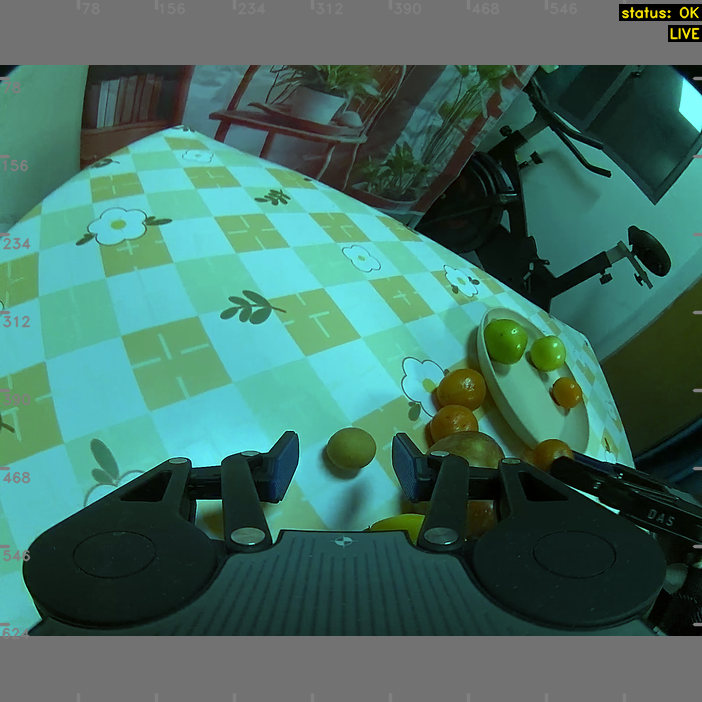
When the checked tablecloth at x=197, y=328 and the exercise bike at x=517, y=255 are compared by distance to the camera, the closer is the checked tablecloth.
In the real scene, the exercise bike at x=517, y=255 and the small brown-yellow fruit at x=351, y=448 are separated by 1240 mm, point to point.
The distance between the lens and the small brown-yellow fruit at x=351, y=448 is 176 mm.
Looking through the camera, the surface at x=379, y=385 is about 244 mm away.
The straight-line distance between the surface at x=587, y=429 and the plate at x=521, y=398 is 112 mm.
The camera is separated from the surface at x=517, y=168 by 988 mm.
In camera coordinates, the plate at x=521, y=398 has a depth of 312 mm.
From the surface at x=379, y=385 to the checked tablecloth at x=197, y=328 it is 136 mm.
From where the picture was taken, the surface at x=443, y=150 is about 955 mm away.
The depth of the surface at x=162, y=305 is 197 mm.
